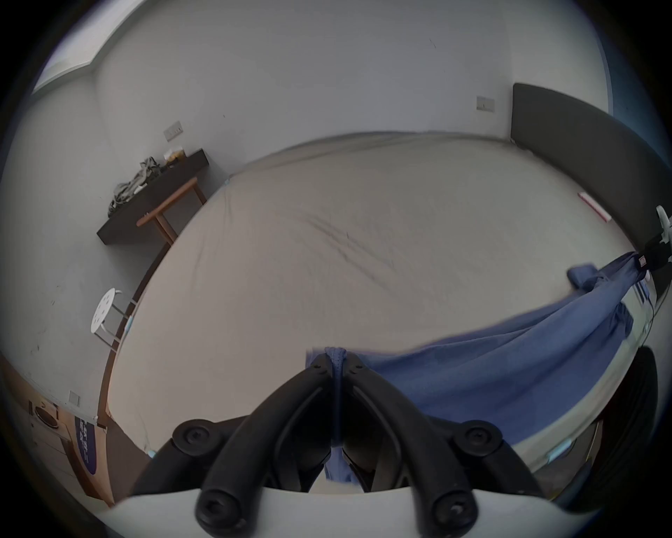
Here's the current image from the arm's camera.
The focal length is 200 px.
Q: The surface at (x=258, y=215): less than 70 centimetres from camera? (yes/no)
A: yes
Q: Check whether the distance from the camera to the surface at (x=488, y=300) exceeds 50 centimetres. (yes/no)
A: no
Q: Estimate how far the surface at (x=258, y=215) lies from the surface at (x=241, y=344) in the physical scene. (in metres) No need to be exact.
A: approx. 0.40 metres
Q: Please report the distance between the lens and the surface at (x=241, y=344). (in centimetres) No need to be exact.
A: approx. 28 centimetres
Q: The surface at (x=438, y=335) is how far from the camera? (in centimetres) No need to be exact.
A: approx. 24 centimetres
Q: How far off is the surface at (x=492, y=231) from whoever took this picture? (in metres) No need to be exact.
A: approx. 0.35 metres
